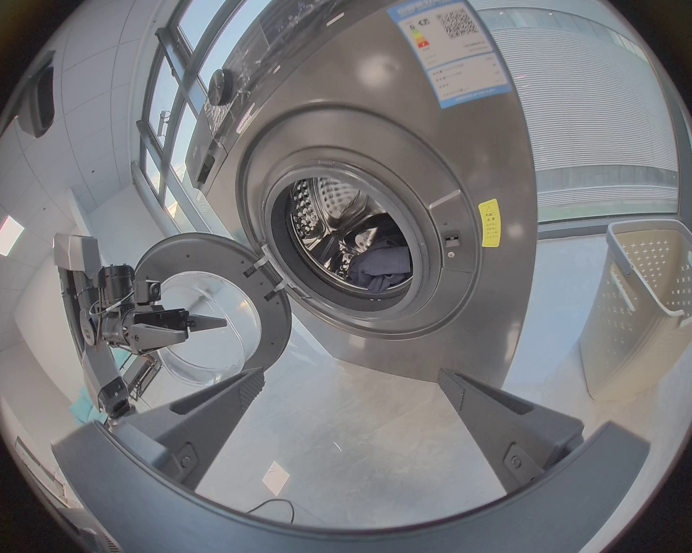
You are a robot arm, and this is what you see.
How far apart are the spot at pixel (224, 354) and the spot at pixel (453, 205) in real space, point to point? Use inches.

24.1 in.

Please compare the spot at pixel (453, 205) and the spot at pixel (236, 288) and say which is nearer to the camera.

The spot at pixel (453, 205).

Could you estimate how far the spot at pixel (376, 287) is from the camera? Use inches.

16.9 in.

